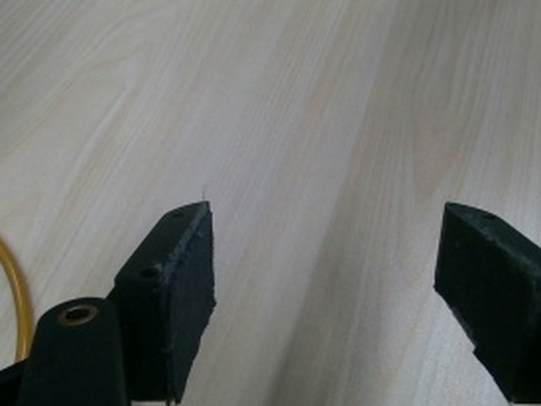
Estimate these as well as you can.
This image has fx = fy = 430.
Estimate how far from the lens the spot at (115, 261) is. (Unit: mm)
182

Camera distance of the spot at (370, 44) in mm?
238

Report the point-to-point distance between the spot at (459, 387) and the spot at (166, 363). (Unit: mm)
125

